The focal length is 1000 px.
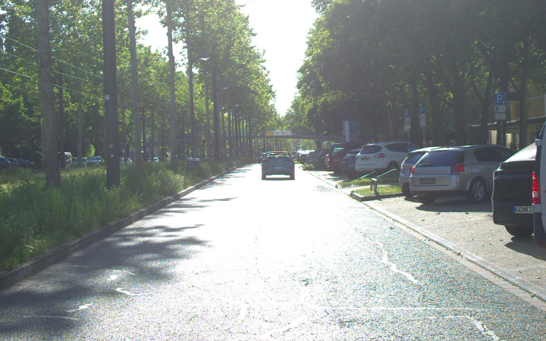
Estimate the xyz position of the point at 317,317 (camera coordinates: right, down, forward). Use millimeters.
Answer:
(410, 1337, 9167)

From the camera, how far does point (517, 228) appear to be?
15596 mm

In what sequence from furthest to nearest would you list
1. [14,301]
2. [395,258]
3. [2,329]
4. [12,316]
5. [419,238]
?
[419,238], [395,258], [14,301], [12,316], [2,329]

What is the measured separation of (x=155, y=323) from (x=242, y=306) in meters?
1.17

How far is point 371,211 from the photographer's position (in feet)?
80.7

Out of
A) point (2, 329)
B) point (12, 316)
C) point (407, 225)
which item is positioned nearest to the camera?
point (2, 329)

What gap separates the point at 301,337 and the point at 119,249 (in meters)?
7.65

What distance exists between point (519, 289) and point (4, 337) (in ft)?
18.4

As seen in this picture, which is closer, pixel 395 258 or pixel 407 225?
pixel 395 258

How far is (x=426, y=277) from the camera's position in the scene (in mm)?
12101

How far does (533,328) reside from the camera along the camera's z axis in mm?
8558

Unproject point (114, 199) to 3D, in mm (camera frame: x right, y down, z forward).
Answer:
(-3185, 577, 20004)

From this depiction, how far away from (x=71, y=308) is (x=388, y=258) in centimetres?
566

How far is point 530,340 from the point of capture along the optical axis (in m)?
7.98

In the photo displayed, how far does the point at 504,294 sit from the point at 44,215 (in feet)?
23.6

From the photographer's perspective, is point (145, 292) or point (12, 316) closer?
point (12, 316)

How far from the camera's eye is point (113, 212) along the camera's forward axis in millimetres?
18245

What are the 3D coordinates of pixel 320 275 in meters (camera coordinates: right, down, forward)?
(0.58, 1.28, 12.25)

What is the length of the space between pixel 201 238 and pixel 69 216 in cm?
248

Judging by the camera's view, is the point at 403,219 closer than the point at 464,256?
No

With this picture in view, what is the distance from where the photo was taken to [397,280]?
11.8 m

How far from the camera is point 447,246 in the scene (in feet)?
51.6

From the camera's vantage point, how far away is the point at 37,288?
36.3 ft
